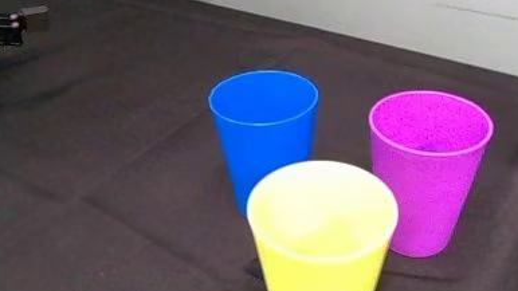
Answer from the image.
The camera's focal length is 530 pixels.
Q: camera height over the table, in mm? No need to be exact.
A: It's 231 mm up.
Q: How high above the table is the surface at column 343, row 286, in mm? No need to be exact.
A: It's 63 mm up.
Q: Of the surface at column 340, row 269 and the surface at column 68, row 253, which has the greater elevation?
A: It's the surface at column 340, row 269.
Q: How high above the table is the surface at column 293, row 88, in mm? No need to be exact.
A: Its height is 72 mm.
